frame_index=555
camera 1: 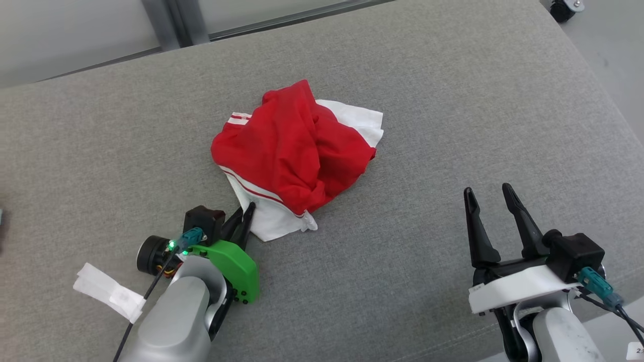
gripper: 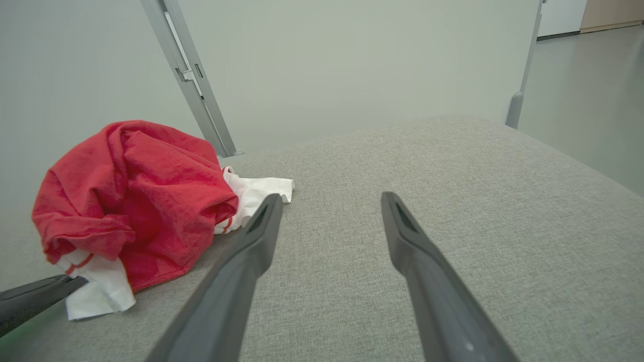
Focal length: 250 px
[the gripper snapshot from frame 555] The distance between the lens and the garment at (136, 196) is 200mm.
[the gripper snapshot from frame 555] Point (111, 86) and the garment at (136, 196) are 641mm apart.
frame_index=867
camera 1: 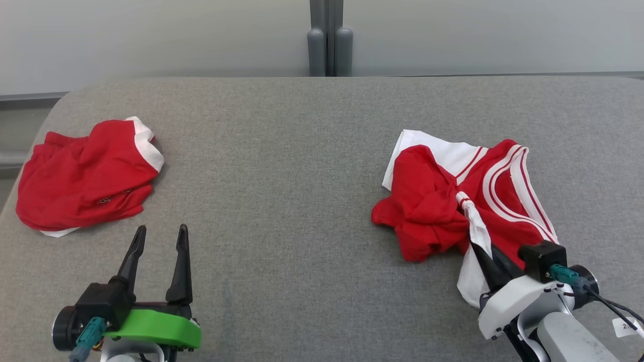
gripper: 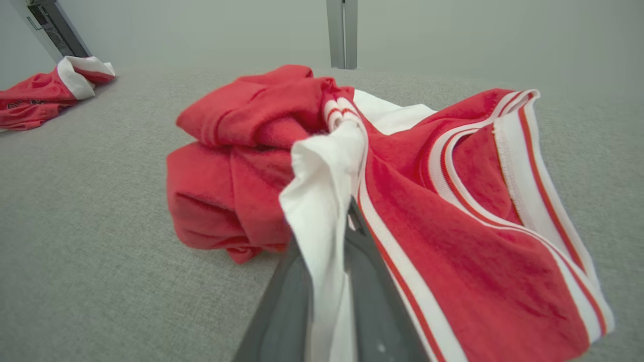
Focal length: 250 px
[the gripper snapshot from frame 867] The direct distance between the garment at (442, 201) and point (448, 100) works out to 178mm.
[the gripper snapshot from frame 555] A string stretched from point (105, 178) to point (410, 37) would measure 732mm.
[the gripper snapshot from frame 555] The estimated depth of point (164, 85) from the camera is 646mm.
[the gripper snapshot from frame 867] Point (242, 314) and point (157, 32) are 976mm apart.
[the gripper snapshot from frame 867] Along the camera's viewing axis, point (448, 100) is 262mm out.
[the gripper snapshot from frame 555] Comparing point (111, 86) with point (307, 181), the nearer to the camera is point (307, 181).
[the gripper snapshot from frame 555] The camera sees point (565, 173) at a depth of 265mm.
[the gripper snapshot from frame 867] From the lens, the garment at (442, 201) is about 130mm away.
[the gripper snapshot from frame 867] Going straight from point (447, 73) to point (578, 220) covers 548mm.
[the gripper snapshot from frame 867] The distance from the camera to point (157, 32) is 775mm.
